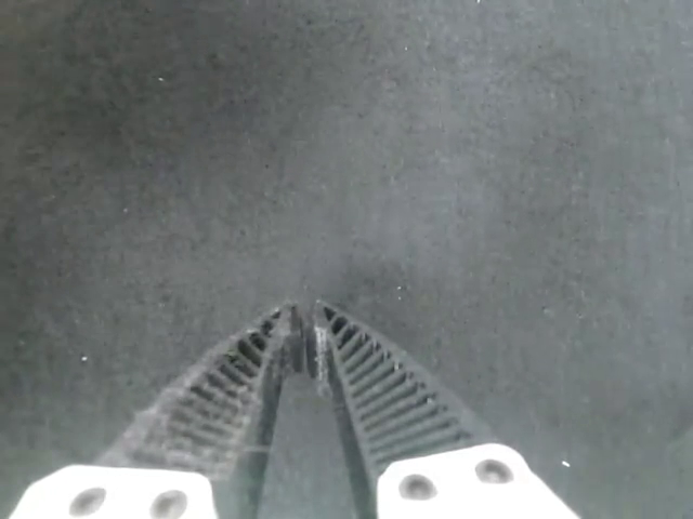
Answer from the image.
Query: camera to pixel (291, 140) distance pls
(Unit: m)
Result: I'd say 0.160 metres.
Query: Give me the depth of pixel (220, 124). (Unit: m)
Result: Close to 0.156 metres.
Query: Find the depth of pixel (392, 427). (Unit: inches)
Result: Around 3.6 inches.
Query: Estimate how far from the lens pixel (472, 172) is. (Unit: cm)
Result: The camera is 16.9 centimetres from pixel (472, 172).
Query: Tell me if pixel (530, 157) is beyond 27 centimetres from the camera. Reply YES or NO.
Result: NO
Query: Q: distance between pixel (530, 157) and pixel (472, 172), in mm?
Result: They're about 22 millimetres apart.
